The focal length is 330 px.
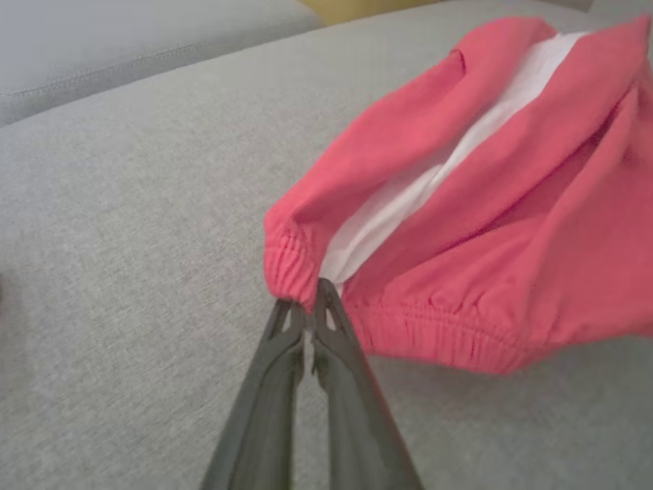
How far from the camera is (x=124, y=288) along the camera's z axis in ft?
0.490

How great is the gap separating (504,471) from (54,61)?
623mm

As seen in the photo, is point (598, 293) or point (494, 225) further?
point (494, 225)

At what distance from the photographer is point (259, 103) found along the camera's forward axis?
25.5 centimetres

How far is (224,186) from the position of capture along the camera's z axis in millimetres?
193

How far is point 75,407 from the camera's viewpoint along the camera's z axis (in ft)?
0.389

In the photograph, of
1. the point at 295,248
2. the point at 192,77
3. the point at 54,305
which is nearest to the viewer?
the point at 295,248

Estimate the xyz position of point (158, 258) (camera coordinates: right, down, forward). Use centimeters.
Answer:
(-8.4, 0.7, 16.0)

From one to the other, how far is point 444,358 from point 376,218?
49 mm

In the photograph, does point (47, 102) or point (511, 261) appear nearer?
point (511, 261)

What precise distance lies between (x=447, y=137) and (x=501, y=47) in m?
0.077

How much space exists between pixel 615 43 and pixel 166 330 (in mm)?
245

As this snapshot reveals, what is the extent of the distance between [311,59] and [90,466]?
13.06 inches

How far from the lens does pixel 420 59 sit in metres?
0.311

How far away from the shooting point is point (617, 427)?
0.472 feet

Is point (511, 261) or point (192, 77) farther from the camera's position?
point (192, 77)

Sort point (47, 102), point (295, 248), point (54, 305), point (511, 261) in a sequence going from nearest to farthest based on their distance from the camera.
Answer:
point (295, 248), point (511, 261), point (54, 305), point (47, 102)

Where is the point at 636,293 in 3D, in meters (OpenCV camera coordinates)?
(0.101, 0.016, 0.111)

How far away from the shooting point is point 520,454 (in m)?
0.131

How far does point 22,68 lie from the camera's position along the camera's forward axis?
1.329ft

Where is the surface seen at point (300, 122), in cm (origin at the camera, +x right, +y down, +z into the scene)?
(-2.0, -8.9, 23.8)

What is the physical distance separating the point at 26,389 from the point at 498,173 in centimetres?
20.3

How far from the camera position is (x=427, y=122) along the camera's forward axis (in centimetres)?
13.9
